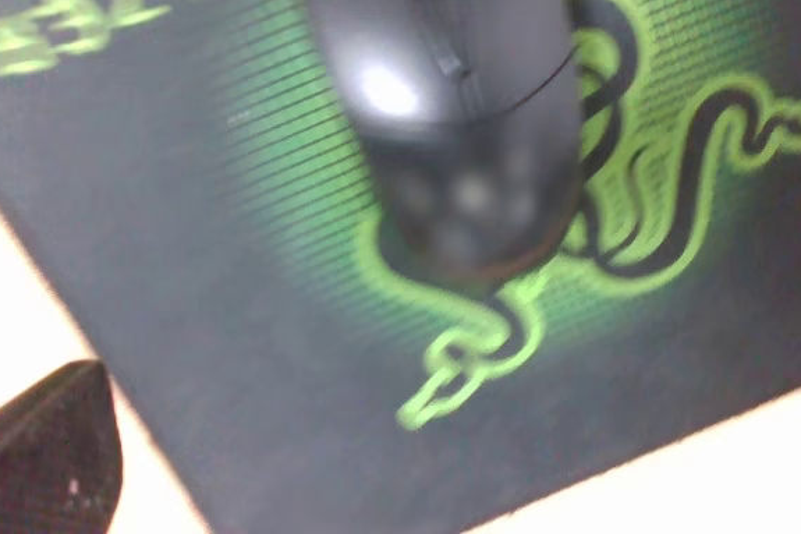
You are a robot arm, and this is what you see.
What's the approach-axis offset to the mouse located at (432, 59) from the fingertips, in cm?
Approximately 7.9 cm.
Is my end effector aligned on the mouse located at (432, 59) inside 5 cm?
yes
